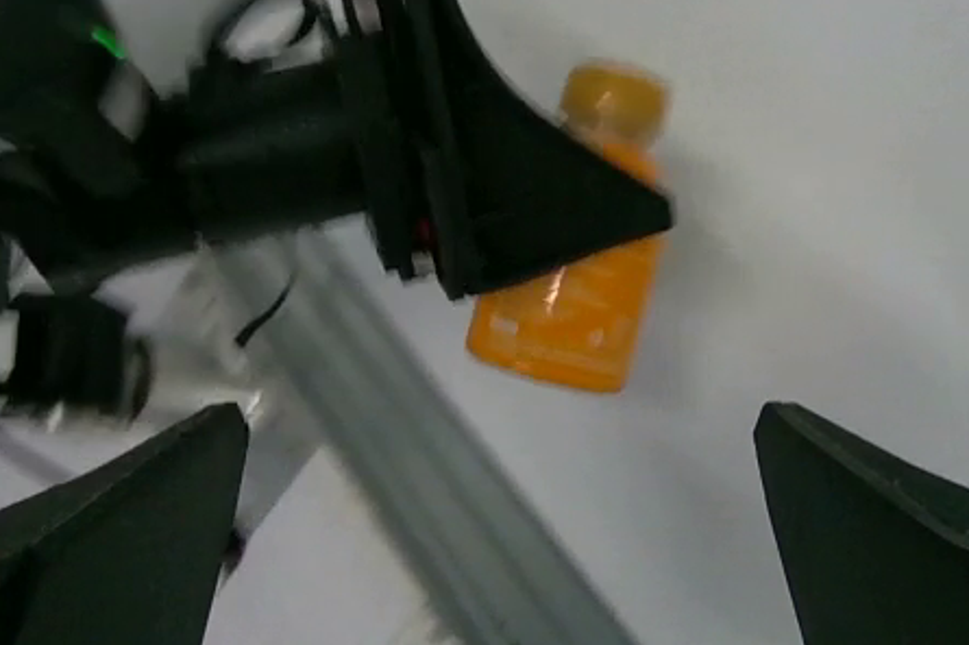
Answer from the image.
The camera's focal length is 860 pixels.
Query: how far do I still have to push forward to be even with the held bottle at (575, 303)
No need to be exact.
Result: 0.11 meters
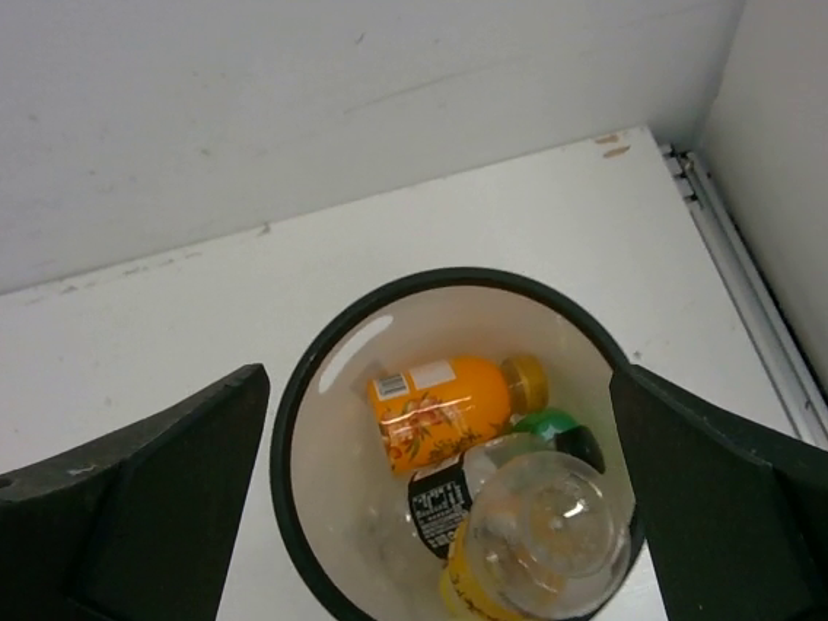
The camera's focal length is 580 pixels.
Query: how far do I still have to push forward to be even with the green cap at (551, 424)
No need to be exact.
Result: 0.09 meters
